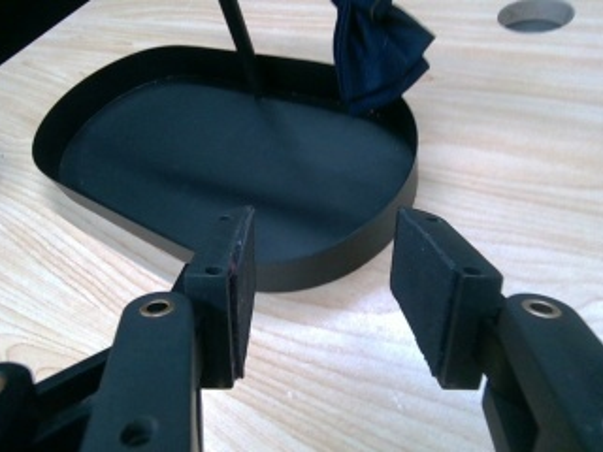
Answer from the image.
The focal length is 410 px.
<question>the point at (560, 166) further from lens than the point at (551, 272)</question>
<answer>Yes</answer>
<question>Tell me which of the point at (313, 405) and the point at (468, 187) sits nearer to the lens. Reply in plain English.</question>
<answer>The point at (313, 405) is closest.</answer>
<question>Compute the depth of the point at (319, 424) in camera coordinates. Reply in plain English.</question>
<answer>Maybe 6.7 inches.</answer>
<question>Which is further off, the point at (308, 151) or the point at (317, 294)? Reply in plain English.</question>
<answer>The point at (308, 151), I'd say.</answer>
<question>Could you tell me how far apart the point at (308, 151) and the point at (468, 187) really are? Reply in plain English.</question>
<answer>It's about 3.9 inches.</answer>
